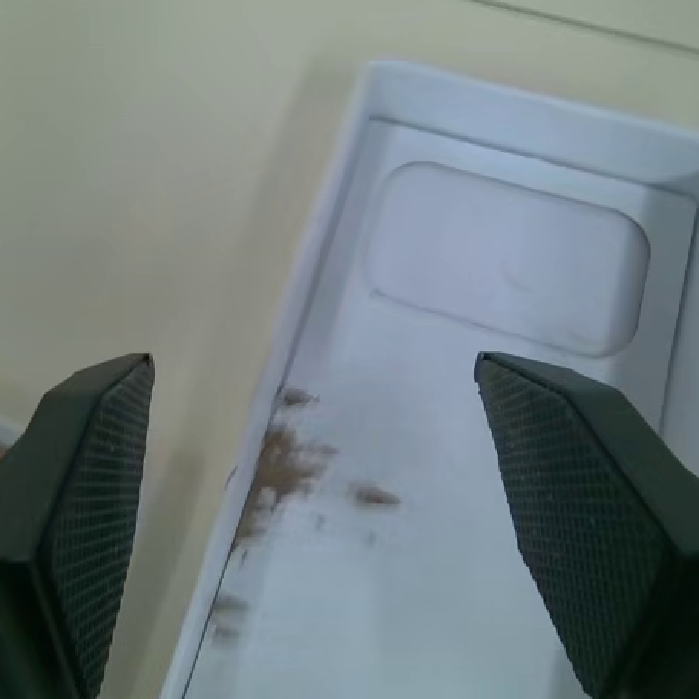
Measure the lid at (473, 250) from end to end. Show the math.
Physical size ≈ 7.5 cm
Edge pixels: (374, 224), (641, 295)
Apparent size = √((641 − 374)² + (295 − 224)²) = 276 px
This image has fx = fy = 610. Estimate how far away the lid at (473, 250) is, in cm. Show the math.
Depth = focal length × physical size / apparent size = 610 × 7.5 / 276 = 16.6 cm
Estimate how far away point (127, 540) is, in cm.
8.4
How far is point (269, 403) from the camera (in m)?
0.153
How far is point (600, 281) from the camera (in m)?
0.165
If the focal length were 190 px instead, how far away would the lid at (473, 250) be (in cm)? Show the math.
Depth = focal length × physical size / apparent size = 190 × 7.5 / 276 = 5.2 cm
